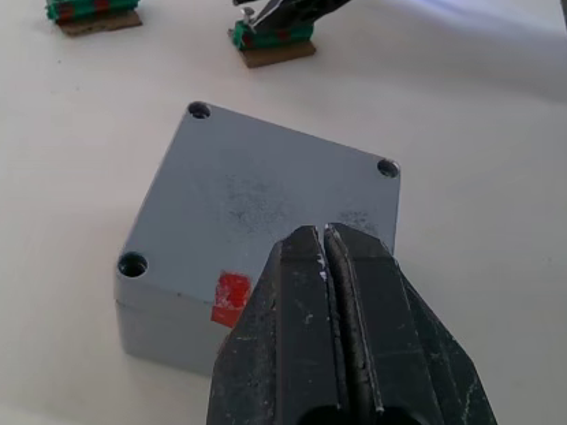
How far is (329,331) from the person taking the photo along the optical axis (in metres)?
0.065

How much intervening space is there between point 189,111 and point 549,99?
21.5cm

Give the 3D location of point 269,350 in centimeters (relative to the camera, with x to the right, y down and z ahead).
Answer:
(-0.2, 1.6, 6.3)

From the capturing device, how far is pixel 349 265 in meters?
0.075

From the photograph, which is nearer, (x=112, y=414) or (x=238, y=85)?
(x=112, y=414)

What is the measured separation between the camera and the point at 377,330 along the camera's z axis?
65 millimetres

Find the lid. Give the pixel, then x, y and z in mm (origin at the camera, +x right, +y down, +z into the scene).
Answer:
[288, 182], at (2, -9, 155)

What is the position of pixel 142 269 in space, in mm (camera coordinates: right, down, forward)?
(-35, 14, 132)

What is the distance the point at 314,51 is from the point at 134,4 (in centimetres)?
8.9

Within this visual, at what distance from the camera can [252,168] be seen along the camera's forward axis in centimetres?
15.5

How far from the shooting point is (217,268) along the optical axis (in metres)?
0.133

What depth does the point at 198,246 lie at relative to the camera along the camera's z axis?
0.135 m

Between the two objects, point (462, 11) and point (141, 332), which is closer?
point (141, 332)

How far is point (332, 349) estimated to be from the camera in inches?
2.48

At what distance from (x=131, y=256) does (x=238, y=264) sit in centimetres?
2.6

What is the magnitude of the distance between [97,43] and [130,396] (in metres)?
0.164

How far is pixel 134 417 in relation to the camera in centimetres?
15.1
